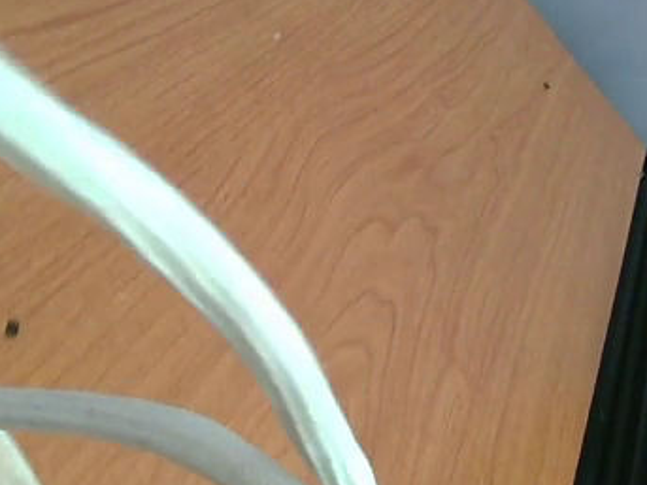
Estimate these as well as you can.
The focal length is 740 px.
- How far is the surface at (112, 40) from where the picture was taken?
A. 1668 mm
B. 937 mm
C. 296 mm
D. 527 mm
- C
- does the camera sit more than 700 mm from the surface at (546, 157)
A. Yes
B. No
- B
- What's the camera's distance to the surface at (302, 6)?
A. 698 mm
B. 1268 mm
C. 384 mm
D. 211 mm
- C
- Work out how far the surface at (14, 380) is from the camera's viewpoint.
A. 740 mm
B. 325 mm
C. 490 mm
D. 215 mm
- D
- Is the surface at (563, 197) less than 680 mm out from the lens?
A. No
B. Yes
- B
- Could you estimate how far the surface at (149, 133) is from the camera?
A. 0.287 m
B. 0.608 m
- A
